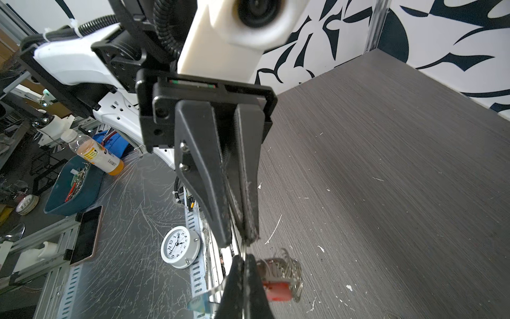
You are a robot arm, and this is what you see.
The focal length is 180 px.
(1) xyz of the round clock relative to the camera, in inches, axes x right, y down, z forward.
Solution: -5.9, 7.2, 17.1
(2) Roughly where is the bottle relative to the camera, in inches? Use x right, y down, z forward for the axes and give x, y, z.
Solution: -20.5, -1.5, 23.7
